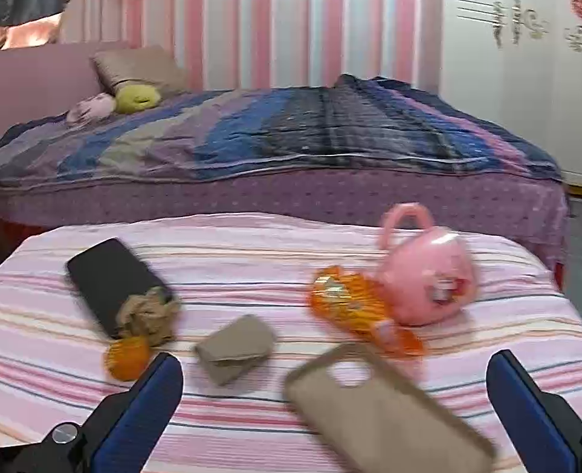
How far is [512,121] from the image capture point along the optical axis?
1965 mm

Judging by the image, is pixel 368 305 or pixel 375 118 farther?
pixel 375 118

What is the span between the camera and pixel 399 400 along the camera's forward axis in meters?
0.23

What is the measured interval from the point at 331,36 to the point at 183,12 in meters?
1.17

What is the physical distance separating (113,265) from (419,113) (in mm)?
1205

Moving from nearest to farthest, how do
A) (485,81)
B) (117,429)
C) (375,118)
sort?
(117,429) → (375,118) → (485,81)

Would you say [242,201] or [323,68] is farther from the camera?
[323,68]

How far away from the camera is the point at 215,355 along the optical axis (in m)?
0.25

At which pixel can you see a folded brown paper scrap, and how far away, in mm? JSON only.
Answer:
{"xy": [236, 345], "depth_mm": 258}

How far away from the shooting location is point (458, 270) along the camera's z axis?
0.28 meters

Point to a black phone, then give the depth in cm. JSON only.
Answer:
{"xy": [109, 282], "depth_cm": 35.1}

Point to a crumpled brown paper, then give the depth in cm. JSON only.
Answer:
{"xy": [148, 315], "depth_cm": 27.7}

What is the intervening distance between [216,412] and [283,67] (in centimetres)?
271.9

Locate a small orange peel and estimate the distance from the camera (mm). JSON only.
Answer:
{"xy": [127, 357], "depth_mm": 255}

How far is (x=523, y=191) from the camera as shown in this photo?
2.594 feet

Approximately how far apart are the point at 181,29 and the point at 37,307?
9.220 feet

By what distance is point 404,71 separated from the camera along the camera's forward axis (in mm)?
2491

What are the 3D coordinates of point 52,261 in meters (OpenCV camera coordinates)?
(-0.310, 0.028, 0.411)

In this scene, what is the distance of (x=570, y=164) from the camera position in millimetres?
2002

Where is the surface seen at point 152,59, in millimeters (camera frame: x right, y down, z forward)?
(-1048, -1299, 2414)

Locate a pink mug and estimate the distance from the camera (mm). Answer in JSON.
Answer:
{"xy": [426, 276], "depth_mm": 276}

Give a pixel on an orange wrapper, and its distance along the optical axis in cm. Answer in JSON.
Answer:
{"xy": [354, 306], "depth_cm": 29.1}

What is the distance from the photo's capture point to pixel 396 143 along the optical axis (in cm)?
87.9
